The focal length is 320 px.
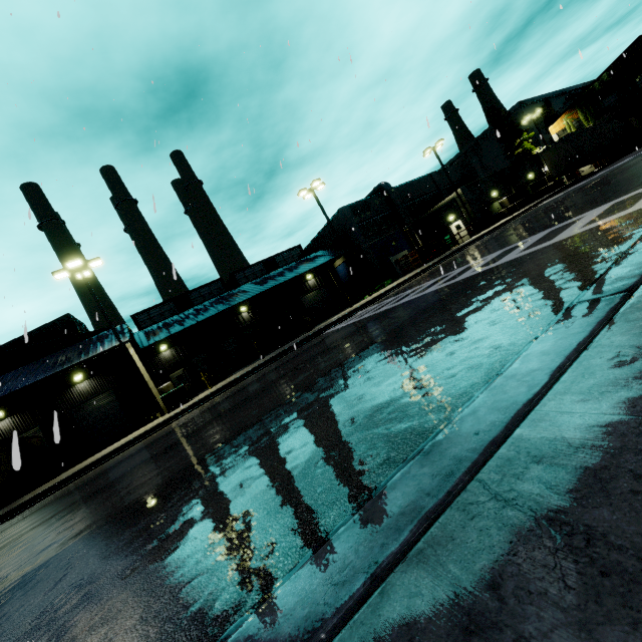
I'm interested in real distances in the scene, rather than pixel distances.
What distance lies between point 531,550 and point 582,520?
0.16 metres

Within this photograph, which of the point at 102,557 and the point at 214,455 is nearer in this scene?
the point at 102,557

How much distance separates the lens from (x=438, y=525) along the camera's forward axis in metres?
1.09

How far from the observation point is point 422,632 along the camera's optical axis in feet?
2.65

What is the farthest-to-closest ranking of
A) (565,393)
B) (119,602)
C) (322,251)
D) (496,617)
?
(322,251), (119,602), (565,393), (496,617)

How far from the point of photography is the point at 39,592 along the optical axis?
10.7ft

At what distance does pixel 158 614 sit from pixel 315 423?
209 centimetres

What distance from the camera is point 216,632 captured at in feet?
5.03

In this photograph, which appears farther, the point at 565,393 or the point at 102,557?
the point at 102,557

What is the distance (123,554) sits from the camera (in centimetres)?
304

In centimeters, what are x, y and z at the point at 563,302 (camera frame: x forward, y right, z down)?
(322, 243, -19)

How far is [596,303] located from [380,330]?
19.0 feet

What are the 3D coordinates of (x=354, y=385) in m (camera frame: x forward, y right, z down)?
(4.37, 0.46, 0.88)

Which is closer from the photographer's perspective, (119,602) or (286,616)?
(286,616)

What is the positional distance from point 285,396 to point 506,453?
526cm

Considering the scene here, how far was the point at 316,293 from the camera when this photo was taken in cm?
4141

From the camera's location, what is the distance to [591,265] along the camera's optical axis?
3895mm

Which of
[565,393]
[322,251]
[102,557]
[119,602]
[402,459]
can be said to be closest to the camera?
[565,393]

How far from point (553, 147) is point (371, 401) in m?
37.3

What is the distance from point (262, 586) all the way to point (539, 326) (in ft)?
9.75

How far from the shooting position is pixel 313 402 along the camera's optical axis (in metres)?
4.66

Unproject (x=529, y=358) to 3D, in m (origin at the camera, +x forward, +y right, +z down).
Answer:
(1.82, 1.18, 0.21)

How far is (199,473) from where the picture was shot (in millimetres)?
4277
